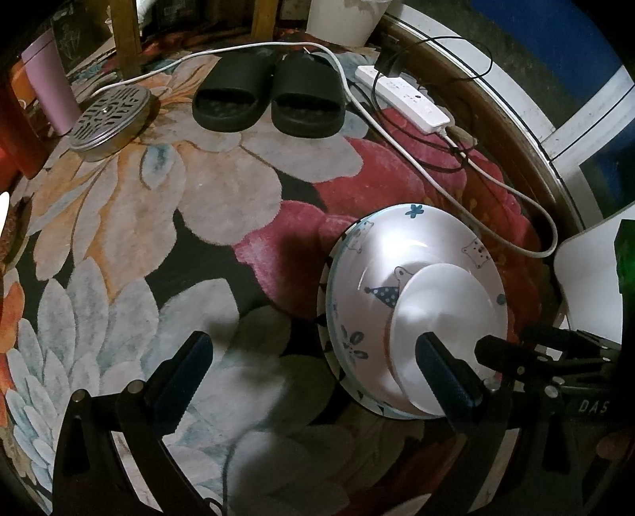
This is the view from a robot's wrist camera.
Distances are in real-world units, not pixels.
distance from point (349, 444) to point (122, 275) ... 26.4 cm.
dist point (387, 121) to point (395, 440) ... 42.0 cm.
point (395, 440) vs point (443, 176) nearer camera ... Point (395, 440).
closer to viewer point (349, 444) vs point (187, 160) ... Point (349, 444).
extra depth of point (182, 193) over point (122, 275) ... 3.8 cm.
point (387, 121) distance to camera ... 32.4 cm.
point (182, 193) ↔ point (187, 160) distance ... 4.6 cm.
